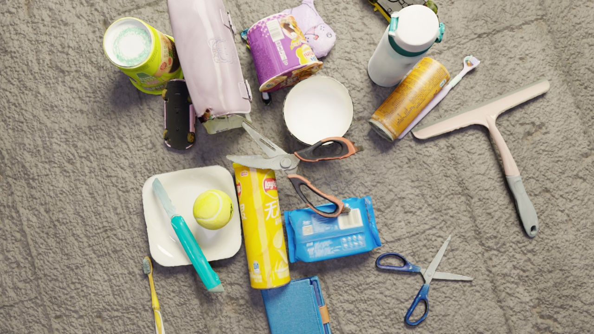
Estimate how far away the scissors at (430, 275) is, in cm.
73.5
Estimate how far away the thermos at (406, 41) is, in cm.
63.8
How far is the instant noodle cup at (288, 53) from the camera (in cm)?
70.3
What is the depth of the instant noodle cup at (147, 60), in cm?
70.5
